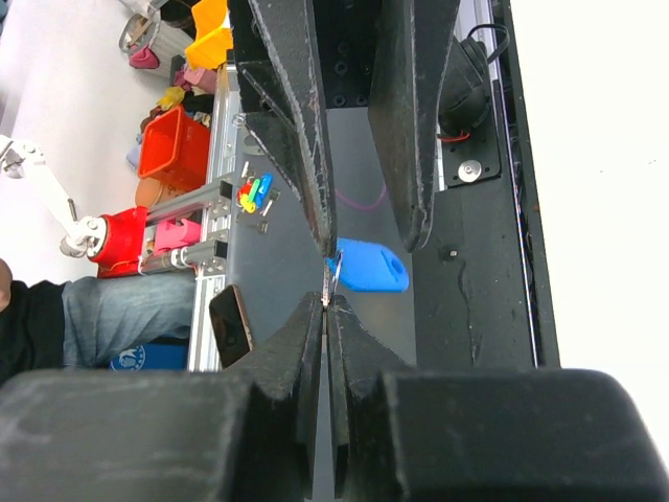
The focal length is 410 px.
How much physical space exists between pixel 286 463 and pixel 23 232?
227.2 cm

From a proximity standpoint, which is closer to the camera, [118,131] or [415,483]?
[415,483]

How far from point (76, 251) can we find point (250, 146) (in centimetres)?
45.2

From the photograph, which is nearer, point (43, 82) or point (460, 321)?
point (460, 321)

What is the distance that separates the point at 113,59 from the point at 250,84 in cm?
273.2

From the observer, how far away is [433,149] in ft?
0.40

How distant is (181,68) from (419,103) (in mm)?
2748

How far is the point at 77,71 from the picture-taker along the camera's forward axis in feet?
7.19

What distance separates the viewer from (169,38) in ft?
7.67

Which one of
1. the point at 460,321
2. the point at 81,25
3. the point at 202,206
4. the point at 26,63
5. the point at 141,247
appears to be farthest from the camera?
the point at 81,25

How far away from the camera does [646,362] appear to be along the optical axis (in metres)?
0.37

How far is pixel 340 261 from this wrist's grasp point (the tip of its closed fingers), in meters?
0.01

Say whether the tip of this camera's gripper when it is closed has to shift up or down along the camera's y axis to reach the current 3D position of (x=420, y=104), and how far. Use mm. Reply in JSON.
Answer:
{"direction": "up", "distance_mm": 61}

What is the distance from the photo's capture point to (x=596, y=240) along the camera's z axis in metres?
0.42

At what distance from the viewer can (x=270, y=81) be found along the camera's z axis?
0.15m

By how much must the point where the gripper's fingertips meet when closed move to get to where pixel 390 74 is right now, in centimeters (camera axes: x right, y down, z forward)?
(2.2, -7.6, -1.5)

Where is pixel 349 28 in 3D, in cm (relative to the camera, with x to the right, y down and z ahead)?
(0.6, -8.3, 15.3)

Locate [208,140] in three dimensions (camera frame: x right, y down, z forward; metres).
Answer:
(-0.603, -0.530, 2.001)

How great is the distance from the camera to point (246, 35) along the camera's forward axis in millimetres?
145

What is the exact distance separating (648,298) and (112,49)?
2.81 metres

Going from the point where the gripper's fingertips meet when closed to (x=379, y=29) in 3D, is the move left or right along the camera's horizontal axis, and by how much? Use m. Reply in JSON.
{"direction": "right", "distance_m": 0.020}

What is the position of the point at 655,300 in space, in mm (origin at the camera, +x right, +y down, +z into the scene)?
(303, 48, 380)

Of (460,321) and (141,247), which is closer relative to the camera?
(460,321)

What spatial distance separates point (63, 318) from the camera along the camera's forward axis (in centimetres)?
92.2

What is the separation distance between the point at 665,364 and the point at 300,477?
428 millimetres

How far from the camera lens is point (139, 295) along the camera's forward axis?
882mm

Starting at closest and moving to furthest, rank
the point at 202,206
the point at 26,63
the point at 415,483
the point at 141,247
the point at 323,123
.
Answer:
the point at 415,483
the point at 323,123
the point at 202,206
the point at 141,247
the point at 26,63
